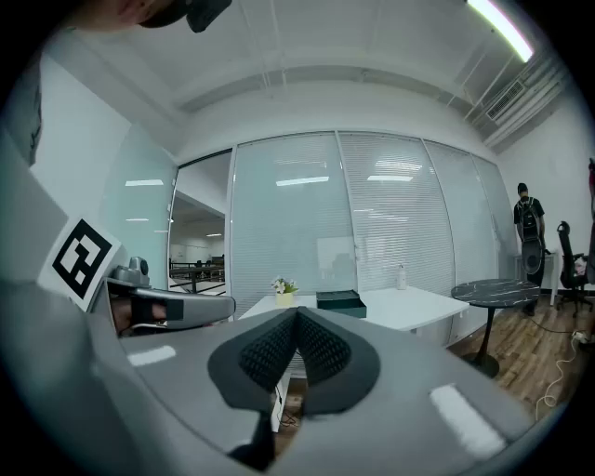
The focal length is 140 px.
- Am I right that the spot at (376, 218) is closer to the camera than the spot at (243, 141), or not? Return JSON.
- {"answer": true}
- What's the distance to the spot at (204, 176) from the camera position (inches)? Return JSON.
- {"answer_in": 74.4}
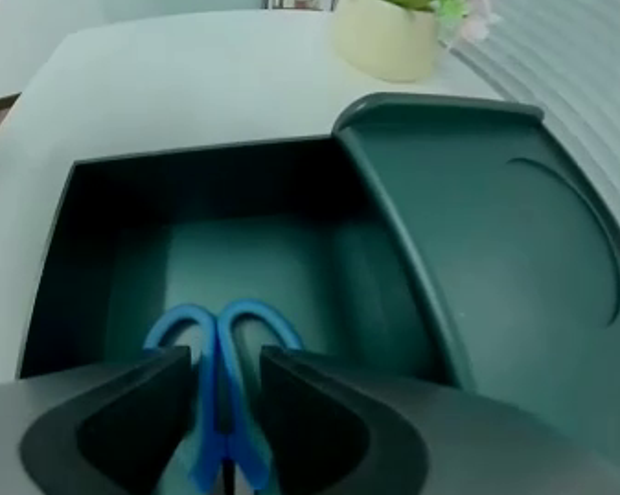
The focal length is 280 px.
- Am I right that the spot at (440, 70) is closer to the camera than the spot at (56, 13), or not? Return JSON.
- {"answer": true}
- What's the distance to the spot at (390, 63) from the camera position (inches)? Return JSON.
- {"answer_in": 10.6}
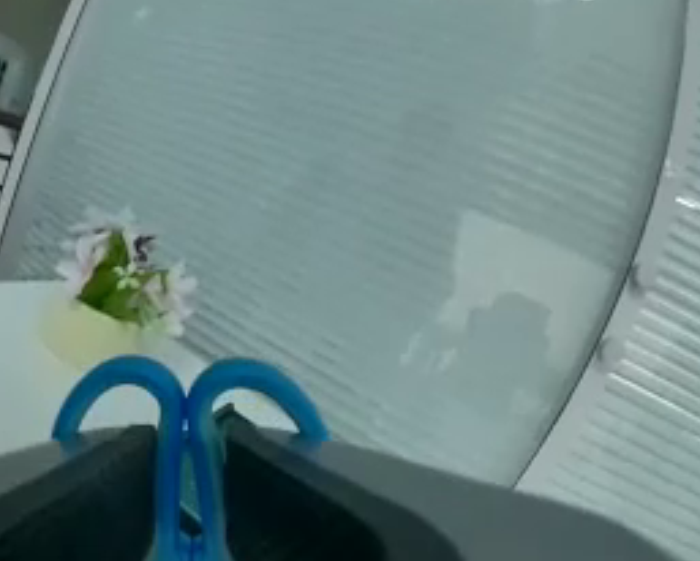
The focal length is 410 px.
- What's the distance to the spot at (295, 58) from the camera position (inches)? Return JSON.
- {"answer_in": 23.4}
